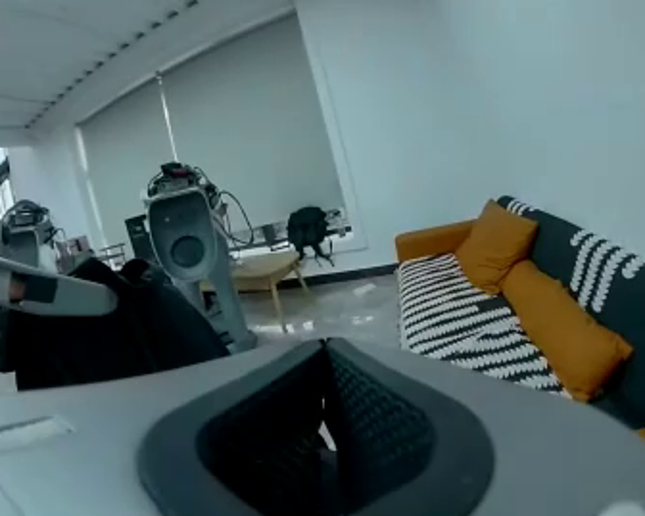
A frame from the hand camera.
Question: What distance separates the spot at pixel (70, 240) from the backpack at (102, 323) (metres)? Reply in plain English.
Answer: 4.62 metres or so.

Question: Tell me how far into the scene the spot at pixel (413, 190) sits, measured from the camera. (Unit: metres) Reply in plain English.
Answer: Estimated at 2.17 metres.

